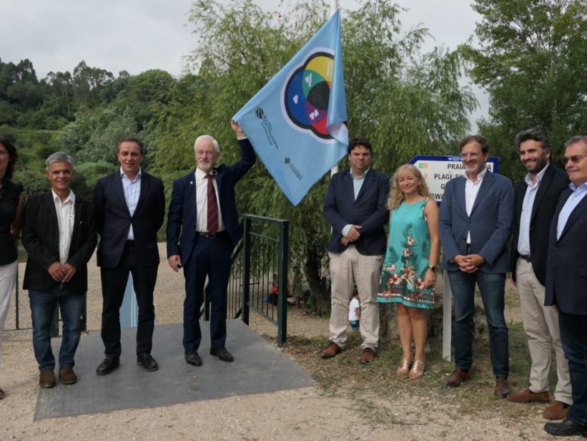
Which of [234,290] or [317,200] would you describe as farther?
[317,200]

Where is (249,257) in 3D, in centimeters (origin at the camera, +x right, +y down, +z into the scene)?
(-46, 38, 551)

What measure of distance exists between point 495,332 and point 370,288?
1.04 metres

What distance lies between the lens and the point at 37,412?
3555 millimetres

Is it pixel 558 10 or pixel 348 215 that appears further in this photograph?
pixel 558 10

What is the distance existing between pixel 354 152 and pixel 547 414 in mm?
2352

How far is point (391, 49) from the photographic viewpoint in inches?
439

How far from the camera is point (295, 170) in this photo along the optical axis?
15.9 ft

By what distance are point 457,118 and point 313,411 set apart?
844 cm

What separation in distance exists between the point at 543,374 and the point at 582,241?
118 cm

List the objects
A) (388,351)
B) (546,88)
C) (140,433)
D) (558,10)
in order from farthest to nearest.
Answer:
(558,10)
(546,88)
(388,351)
(140,433)

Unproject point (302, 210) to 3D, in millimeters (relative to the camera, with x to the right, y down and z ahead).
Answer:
(191, -197, 10889)

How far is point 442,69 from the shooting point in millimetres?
10719

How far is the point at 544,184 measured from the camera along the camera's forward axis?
137 inches

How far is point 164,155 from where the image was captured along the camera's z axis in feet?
41.1

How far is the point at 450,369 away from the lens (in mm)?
4391

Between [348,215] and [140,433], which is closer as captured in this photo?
[140,433]

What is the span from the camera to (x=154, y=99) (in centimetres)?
1486

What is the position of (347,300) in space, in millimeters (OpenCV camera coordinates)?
(467, 693, 4632)

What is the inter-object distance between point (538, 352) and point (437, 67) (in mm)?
8254

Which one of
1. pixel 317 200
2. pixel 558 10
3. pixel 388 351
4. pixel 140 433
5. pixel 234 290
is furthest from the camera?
pixel 558 10

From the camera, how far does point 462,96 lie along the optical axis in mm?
10819

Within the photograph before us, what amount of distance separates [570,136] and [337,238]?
14.4 meters
